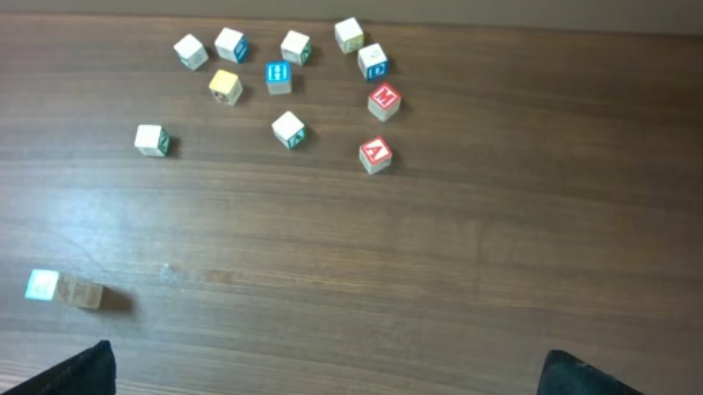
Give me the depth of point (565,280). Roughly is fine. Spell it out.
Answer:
Fifty-two centimetres
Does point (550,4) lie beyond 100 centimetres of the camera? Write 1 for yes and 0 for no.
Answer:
0
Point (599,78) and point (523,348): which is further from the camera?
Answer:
Point (599,78)
